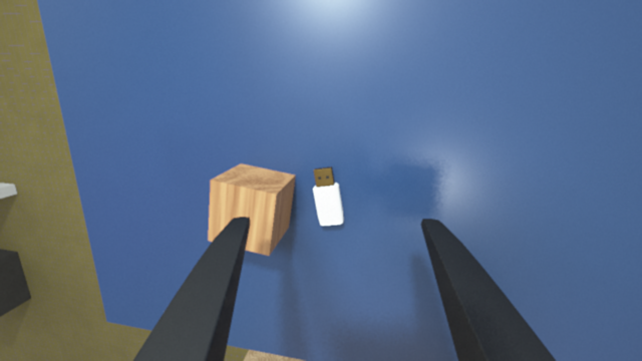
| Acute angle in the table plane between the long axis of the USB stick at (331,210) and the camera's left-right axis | 80° |
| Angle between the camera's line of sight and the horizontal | 70° |
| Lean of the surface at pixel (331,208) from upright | 89° |
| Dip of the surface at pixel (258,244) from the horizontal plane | 0° |
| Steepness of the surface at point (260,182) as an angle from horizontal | 90° |
